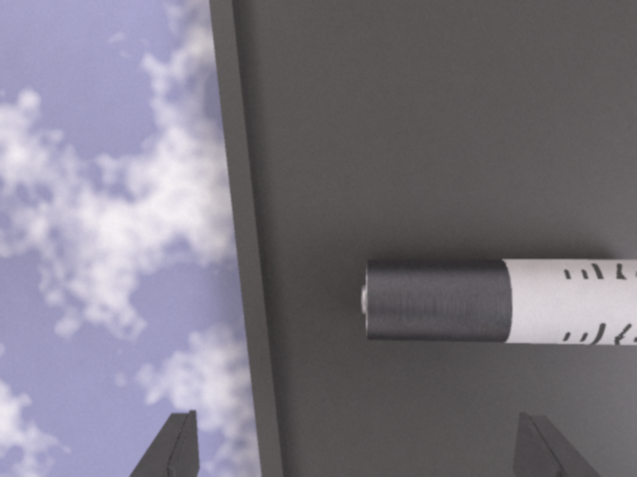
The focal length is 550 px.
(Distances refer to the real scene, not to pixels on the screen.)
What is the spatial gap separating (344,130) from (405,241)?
0.04 meters

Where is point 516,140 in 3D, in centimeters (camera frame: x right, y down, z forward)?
(5.3, -2.6, 14.6)

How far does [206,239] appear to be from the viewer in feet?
0.53

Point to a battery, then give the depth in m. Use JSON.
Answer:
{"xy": [502, 300], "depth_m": 0.129}

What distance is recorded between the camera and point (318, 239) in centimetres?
15.3

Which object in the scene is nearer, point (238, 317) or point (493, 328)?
point (493, 328)

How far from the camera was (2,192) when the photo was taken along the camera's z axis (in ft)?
0.54

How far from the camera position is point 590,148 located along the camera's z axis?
0.14m

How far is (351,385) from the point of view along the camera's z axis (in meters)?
0.15

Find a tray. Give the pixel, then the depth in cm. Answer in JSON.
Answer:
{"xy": [424, 179], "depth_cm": 14.9}

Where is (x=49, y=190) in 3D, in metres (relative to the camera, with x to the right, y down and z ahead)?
(-0.081, -0.015, 0.164)

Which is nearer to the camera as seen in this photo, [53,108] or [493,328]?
[493,328]

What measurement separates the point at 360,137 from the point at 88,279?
0.09 meters

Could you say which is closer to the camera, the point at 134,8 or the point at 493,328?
the point at 493,328

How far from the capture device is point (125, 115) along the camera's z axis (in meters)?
0.16

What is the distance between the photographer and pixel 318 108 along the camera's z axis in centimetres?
15.1

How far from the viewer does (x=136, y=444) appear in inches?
6.57

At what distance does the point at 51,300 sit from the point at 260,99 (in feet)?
0.29

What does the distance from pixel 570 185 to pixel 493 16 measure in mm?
49
